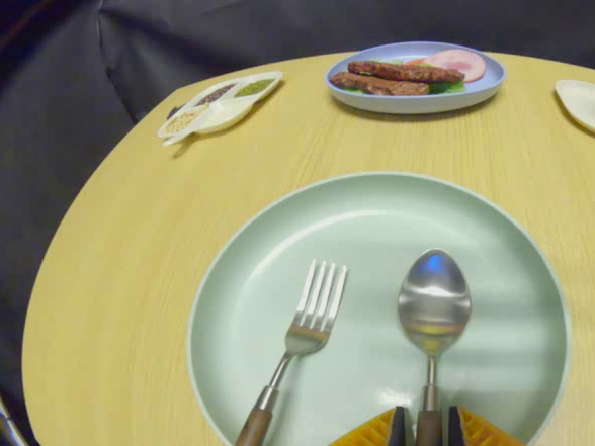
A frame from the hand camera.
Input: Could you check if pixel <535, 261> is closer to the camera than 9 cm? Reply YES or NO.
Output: NO
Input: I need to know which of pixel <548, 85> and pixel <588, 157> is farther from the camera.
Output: Pixel <548, 85>
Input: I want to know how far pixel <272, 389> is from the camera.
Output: Around 14.6 cm
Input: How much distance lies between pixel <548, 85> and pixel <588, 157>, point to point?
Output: Around 18.8 cm
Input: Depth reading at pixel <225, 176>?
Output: Around 32.3 cm
